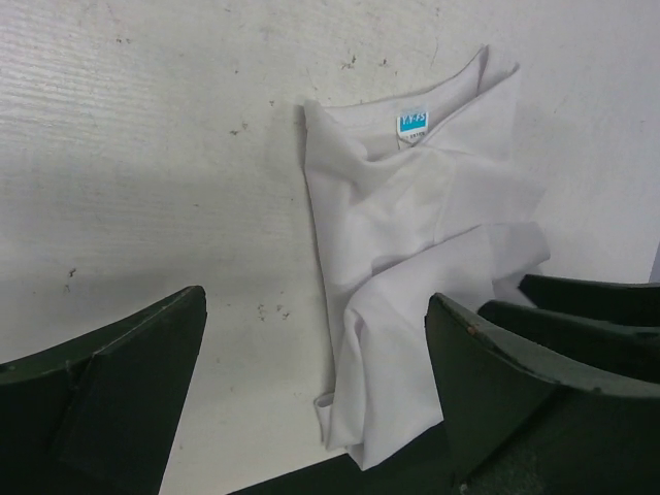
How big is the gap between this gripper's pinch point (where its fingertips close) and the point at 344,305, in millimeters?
113

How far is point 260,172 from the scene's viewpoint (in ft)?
0.702

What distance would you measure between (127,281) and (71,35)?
0.103 meters

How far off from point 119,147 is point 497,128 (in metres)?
0.273

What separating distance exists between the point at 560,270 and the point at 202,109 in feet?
1.350

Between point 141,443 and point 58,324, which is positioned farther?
point 58,324

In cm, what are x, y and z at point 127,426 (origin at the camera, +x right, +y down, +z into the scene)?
(-4.7, 4.1, 9.4)

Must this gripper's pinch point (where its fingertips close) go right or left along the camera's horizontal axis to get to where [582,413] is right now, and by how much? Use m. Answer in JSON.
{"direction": "right", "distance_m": 0.041}

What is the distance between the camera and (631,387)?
67 millimetres

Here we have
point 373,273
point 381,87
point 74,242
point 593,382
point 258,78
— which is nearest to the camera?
point 593,382

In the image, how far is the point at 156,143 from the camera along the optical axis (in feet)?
0.598

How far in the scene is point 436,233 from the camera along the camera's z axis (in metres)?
0.305

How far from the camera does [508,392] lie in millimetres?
80

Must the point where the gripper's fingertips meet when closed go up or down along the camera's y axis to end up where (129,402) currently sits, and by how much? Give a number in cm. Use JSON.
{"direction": "down", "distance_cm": 1.8}

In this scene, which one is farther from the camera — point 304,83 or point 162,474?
point 304,83

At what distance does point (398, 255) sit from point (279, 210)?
10.1 centimetres

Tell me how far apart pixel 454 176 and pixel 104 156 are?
8.95 inches

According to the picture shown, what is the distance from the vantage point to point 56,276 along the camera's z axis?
170 millimetres

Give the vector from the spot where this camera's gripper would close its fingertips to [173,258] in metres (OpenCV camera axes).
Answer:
(-0.070, -0.014, 0.048)

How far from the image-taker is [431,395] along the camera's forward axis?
11.23 inches

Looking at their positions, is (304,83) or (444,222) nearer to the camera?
(304,83)

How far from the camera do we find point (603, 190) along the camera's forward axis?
1.515 feet

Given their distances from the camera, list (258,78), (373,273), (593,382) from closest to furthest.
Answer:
1. (593,382)
2. (258,78)
3. (373,273)

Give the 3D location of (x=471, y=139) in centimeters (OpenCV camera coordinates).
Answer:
(10.8, -8.5, 30.4)

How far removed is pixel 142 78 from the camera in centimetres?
17.3

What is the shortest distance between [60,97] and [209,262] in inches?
3.73

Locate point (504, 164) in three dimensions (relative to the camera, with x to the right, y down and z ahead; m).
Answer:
(0.148, -0.073, 0.337)
